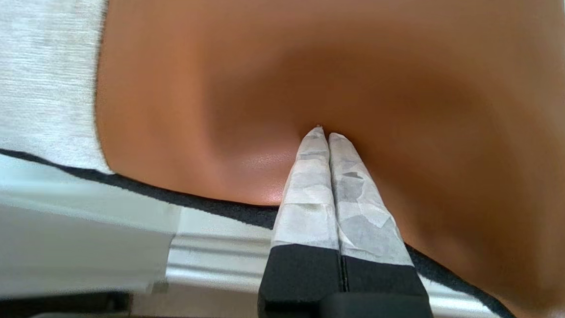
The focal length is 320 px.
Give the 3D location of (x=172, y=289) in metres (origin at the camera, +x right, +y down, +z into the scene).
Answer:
(-0.266, 0.318, 0.774)

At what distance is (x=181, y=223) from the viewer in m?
0.719

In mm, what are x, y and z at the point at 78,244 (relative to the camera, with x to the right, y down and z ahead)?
(-303, 127, 479)

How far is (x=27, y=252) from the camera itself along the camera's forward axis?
40.9cm

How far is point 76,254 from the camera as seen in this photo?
0.480 meters

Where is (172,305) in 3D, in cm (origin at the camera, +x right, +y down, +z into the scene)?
(-26.7, 35.7, 77.3)

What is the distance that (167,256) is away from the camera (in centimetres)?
68.7

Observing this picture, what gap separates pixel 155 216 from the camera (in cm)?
62.7

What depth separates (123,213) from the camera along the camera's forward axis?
555mm

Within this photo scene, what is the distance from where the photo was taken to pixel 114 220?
539 millimetres

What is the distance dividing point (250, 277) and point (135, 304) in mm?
325

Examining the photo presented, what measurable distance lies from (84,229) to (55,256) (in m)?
0.050

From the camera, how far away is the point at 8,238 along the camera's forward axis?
0.386 m

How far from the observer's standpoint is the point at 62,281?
0.463m
